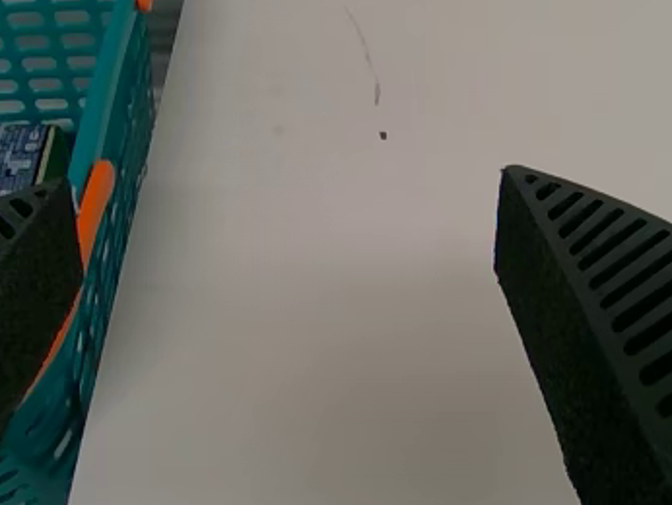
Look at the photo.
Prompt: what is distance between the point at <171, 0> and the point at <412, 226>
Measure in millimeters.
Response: 345 mm

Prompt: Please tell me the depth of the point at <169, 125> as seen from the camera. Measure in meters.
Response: 0.423 m

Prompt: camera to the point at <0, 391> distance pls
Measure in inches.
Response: 4.2 in

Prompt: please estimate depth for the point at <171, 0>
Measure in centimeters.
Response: 60.6 cm

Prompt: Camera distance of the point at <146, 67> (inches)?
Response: 16.4 in

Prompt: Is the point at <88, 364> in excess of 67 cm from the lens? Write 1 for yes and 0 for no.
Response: 0

